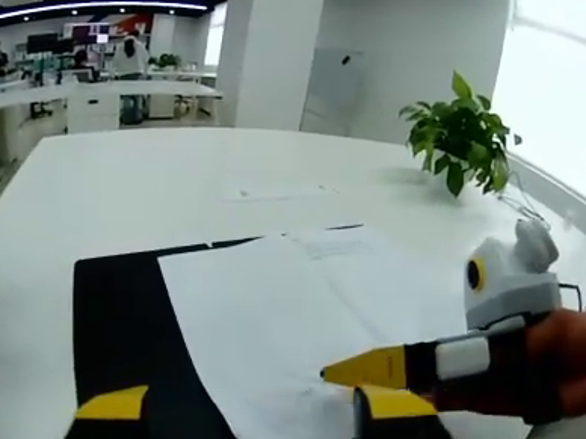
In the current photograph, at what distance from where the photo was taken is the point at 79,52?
3149mm

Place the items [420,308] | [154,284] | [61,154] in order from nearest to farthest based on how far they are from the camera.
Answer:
[154,284], [420,308], [61,154]

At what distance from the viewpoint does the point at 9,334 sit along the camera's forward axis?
20.9cm

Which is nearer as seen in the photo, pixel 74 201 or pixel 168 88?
pixel 74 201

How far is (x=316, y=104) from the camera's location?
3.695 m

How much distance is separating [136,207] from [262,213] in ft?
0.707

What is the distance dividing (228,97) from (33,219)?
2.779 metres

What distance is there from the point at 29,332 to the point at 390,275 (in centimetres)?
45.8

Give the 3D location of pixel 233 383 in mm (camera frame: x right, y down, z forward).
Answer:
(-49, 141, 244)

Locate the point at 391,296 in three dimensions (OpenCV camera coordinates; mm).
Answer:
(131, 98, 394)

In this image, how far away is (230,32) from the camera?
2.738m

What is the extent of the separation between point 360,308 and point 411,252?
8.88 inches

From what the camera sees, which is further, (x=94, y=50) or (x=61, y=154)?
(x=94, y=50)

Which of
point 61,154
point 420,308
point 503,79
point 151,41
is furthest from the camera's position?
point 151,41

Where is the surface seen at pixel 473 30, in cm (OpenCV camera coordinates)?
(160.2, -164.1, 206.7)

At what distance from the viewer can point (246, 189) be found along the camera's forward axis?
632mm

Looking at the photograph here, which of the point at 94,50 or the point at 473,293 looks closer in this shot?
the point at 473,293

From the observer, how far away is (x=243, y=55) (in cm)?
258.0

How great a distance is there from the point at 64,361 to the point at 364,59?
3.561 metres

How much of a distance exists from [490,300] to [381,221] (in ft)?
1.492

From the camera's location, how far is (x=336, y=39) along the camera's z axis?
3375 mm

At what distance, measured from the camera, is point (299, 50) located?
2.835 m

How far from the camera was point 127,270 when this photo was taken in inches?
13.59
